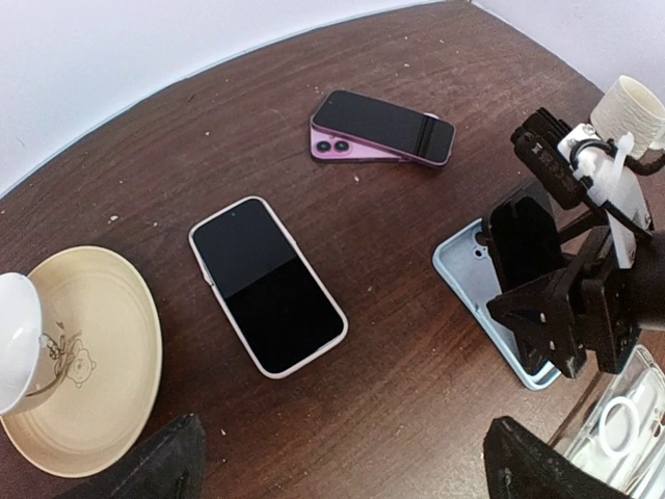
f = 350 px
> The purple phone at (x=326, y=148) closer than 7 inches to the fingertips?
No
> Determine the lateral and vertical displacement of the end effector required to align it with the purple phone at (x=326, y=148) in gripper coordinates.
0.7 inches left, then 2.0 inches up
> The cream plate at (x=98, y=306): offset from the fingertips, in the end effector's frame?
8.6 inches left, then 2.2 inches down, then 6.1 inches forward
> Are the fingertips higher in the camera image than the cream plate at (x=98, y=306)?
No
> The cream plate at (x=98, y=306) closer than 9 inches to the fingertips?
No
